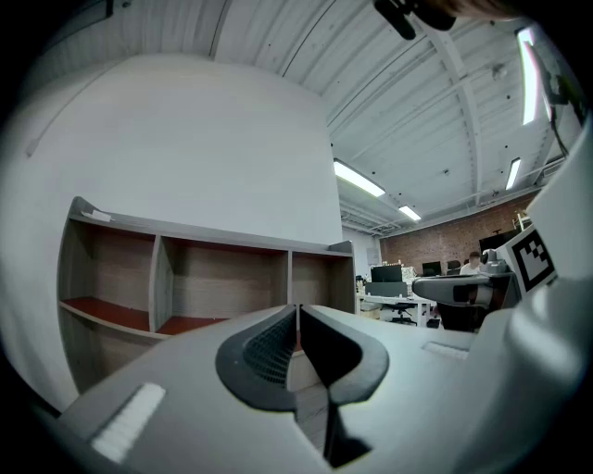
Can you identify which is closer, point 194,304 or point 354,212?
point 194,304

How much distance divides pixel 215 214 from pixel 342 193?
3054 mm

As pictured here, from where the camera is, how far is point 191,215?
362 mm

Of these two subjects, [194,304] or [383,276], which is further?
[383,276]

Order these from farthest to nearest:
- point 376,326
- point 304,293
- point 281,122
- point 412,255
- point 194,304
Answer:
point 412,255 > point 281,122 > point 304,293 > point 194,304 > point 376,326

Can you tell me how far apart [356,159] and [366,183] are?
0.482 meters

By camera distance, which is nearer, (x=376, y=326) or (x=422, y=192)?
(x=376, y=326)

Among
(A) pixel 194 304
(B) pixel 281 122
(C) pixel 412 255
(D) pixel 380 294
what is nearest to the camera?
(A) pixel 194 304

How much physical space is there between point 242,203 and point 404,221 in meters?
5.496

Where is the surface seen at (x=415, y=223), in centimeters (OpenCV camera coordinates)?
(425.8, -47.0, 407.5)

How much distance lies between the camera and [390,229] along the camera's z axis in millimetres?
4630

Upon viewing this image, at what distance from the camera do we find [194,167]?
0.391m

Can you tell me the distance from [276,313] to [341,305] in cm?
46.9

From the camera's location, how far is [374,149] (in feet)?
5.748

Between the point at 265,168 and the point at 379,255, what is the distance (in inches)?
215.33

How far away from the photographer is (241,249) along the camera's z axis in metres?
0.354

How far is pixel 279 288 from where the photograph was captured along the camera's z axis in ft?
1.231

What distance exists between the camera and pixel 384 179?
93.84 inches

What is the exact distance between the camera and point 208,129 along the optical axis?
443 millimetres

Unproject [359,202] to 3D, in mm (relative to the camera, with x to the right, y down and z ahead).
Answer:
(1601, -883, 3329)

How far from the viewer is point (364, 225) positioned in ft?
15.219

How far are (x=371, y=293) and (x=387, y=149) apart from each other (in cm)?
251.3

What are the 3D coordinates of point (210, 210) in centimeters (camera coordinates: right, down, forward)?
(-27.1, -8.3, 39.6)
